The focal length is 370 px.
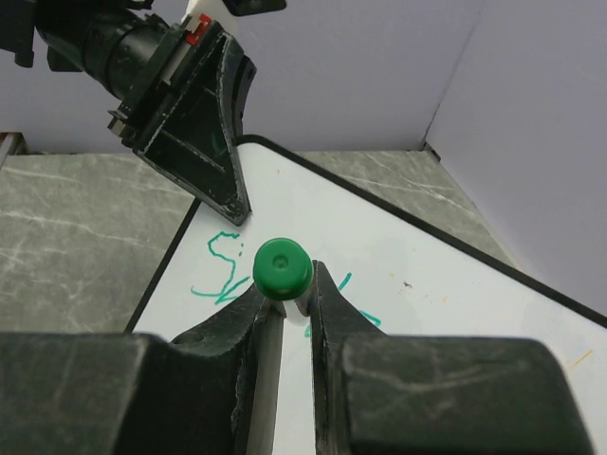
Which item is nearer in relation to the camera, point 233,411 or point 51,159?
point 233,411

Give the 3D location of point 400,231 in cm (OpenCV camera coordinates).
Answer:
(5.8, 0.4, 24.1)

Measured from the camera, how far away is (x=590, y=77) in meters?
0.466

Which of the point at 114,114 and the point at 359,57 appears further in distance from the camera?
the point at 359,57

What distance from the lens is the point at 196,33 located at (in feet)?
0.767

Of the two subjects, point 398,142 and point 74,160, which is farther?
point 398,142

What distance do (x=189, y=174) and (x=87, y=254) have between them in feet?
0.879

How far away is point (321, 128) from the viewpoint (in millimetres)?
703

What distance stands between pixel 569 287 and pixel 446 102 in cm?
40.0

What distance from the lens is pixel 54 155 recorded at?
1.795 ft

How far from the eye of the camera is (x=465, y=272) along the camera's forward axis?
23.1 centimetres

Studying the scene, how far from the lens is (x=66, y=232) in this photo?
1.487ft

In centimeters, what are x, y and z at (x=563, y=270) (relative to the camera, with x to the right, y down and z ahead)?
(35.3, 6.4, 51.6)

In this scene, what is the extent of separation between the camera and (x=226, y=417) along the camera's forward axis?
6.1 centimetres

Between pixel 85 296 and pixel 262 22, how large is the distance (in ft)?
1.428

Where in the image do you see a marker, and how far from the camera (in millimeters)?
(282, 266), 93 millimeters

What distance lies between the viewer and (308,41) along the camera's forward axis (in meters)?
0.580

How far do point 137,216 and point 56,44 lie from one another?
264 millimetres
